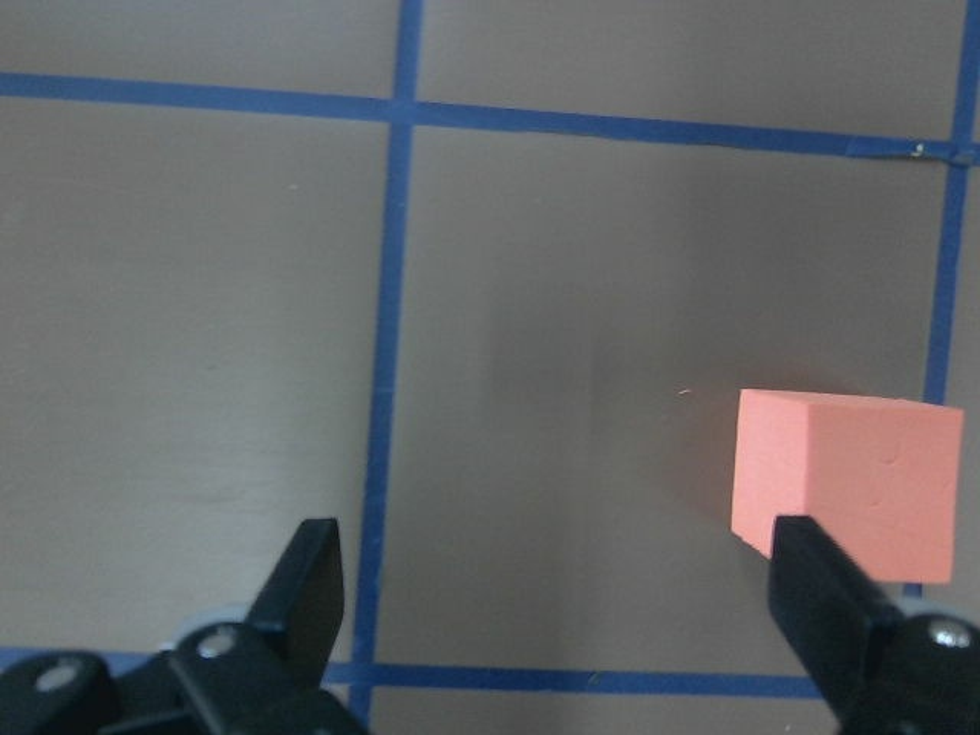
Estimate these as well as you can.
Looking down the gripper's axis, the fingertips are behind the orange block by 93 mm.
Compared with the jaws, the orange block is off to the right.
